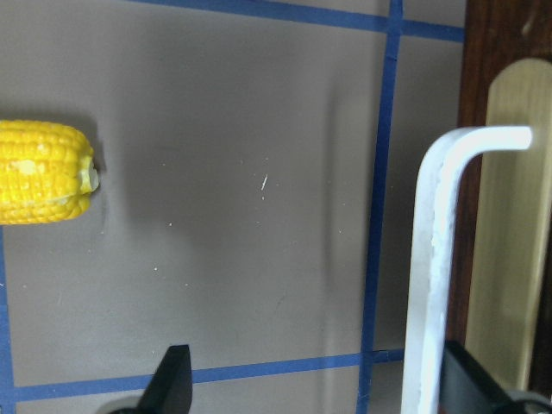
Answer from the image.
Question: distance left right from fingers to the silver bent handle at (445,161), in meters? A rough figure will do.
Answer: 0.04 meters to the right to line up with the silver bent handle at (445,161).

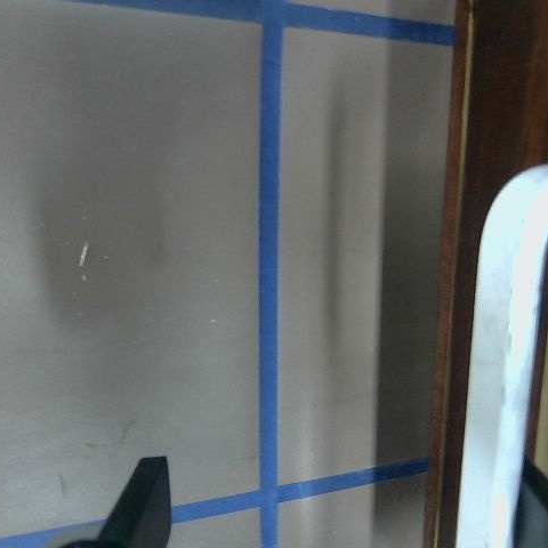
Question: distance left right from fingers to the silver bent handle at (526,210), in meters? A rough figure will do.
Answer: 0.04 meters to the right to line up with the silver bent handle at (526,210).

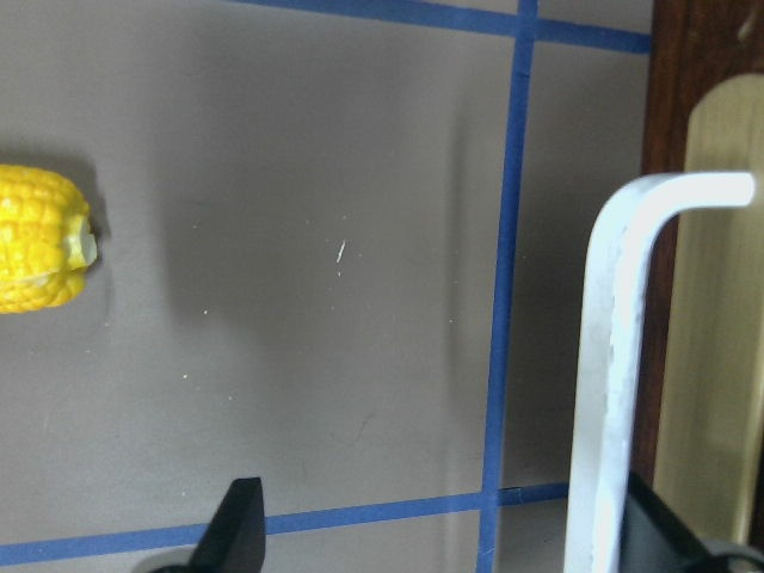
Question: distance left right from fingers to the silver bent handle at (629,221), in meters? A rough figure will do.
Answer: 0.04 meters to the right to line up with the silver bent handle at (629,221).

